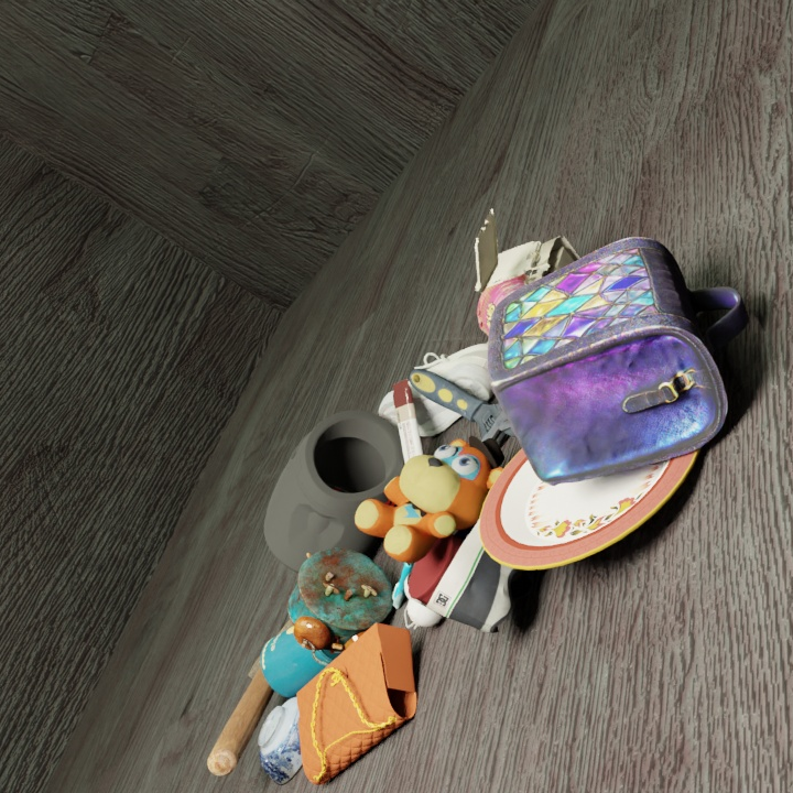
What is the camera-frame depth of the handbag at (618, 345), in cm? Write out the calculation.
Opposite edges: (488, 324), (745, 324)
True size across the line of sight ≈ 23.0 cm
Apparent size = 745 - 488 = 257 px
Focal length ≈ 1010 px
Depth = focal length × true size / apparent size = 1010 × 23.0 / 257 = 90.4 cm
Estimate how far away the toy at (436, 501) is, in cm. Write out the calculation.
Opposite edges: (383, 548), (488, 452)
True size across the line of sight ≈ 15.4 cm
Apparent size = √((488 - 383)² + (548 - 452)²) = 142 px
Depth = focal length × true size / apparent size = 1010 × 15.4 / 142 = 109.5 cm
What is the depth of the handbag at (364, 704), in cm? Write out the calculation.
Opposite edges: (405, 629), (311, 782)
True size across the line of sight ≈ 19.6 cm
Apparent size = √((405 - 311)² + (782 - 629)²) = 180 px
Depth = focal length × true size / apparent size = 1010 × 19.6 / 180 = 110.0 cm
